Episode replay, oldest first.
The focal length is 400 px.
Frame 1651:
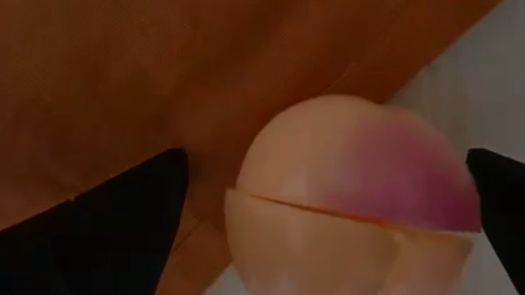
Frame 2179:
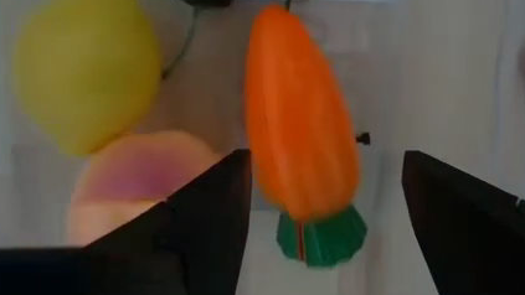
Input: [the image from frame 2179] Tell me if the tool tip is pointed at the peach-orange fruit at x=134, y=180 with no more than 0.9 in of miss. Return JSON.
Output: {"value": false}
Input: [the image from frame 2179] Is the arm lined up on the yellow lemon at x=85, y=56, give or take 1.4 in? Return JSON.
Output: {"value": false}
